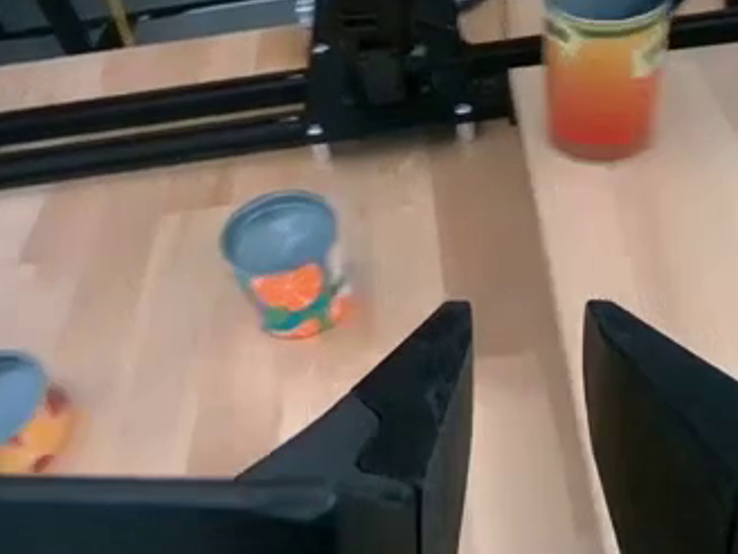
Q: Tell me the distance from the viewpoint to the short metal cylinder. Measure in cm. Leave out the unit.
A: 38.1
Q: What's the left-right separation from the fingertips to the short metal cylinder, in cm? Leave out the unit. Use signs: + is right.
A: 6.7
